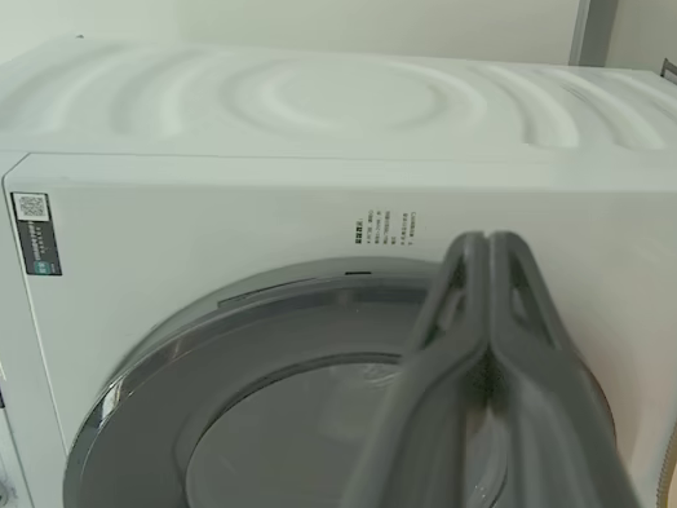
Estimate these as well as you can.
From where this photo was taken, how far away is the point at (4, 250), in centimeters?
Close to 50.6 cm.
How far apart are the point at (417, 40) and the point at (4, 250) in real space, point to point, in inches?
Estimated: 27.6 in.
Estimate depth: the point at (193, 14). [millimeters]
Approximately 1001 mm.
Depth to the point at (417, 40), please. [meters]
1.002 m or so.
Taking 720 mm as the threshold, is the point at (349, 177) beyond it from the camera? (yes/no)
No
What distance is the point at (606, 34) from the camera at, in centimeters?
It's about 96.4 cm away.
